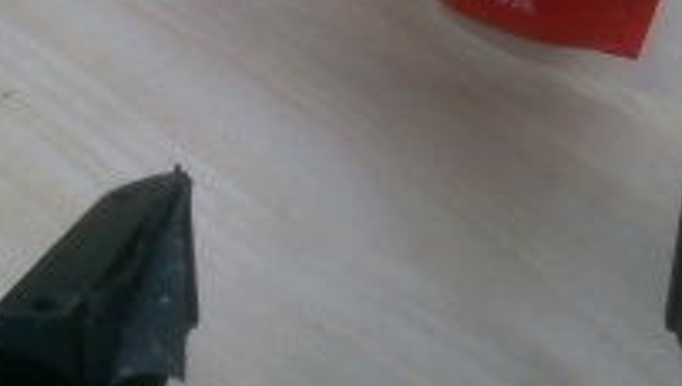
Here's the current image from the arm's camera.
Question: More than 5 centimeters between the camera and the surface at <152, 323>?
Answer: Yes.

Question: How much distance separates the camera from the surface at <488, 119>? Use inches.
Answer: 6.1

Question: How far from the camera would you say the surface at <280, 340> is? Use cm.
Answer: 13.1

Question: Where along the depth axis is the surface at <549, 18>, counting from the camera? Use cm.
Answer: 13.9

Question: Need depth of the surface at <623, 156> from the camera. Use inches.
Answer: 5.9

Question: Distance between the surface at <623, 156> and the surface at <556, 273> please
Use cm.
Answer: 3.2

